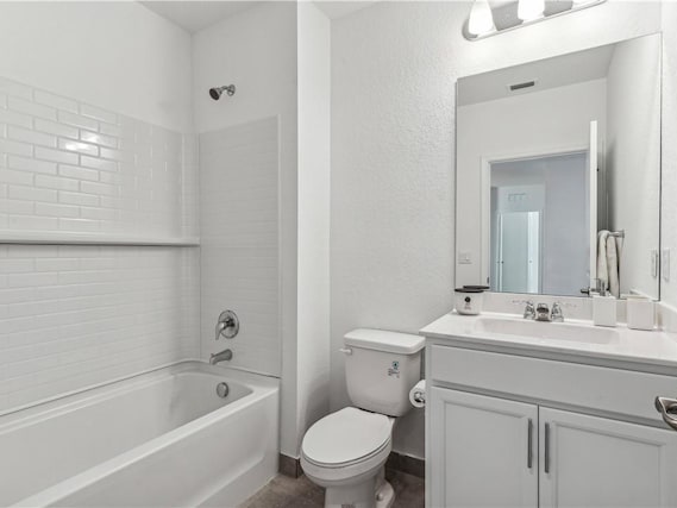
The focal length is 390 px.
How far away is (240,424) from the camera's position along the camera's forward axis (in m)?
1.86

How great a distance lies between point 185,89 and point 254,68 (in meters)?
0.54

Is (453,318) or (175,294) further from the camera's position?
(175,294)

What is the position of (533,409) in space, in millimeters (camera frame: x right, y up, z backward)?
(664, -529, -1315)

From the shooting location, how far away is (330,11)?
2.23 m

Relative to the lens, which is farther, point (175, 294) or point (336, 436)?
point (175, 294)

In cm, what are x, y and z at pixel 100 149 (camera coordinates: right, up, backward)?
(-123, 54, -202)

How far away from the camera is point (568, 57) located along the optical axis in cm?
169

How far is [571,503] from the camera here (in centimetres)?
126

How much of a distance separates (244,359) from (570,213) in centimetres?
186

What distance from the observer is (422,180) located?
80.2 inches

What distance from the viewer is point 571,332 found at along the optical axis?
1586 millimetres

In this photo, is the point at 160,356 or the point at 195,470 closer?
the point at 195,470

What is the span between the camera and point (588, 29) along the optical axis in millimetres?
1668

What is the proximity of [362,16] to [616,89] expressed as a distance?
4.48ft

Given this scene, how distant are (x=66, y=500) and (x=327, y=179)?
71.2 inches

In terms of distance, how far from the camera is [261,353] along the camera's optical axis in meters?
2.23

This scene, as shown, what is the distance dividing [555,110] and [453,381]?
1.28m

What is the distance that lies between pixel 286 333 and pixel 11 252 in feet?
4.18

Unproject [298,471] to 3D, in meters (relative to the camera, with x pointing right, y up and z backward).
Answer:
(-0.21, -1.15, -2.05)

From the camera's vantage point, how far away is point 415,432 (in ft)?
6.81
